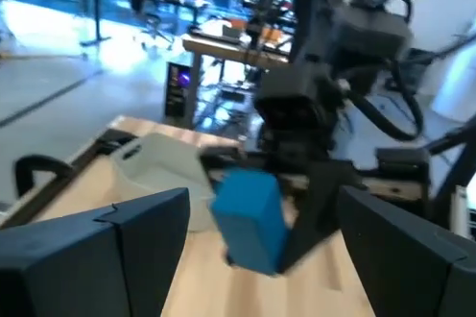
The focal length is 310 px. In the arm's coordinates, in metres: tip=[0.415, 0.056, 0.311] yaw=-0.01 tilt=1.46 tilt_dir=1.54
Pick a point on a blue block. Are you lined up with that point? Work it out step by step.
Blue block: at (247, 205)
Where the gripper would land if lowered straight down: below the image
Gap right in the image ≈ 0.004 m
Gap up in the image ≈ 0.047 m
Image right, in the arm's axes = (cos(yaw), sin(yaw)) = (cos(-0.01), sin(-0.01)) = (1.000, -0.010)
Image up, in the arm's axes = (-sin(yaw), cos(yaw)) = (0.010, 1.000)
Move = gap right × image right + gap up × image up = 0.004 × (1.000, -0.010) + 0.047 × (0.010, 1.000) = (0.004, 0.047) m
Goal = tip + move = (0.415, 0.056) + (0.004, 0.047) = (0.419, 0.103) m
Length of the move = √(0.004² + 0.047²) = 0.047 m
Lined up (within 0.02 m)? 0.047 ≥ 0.02, so no
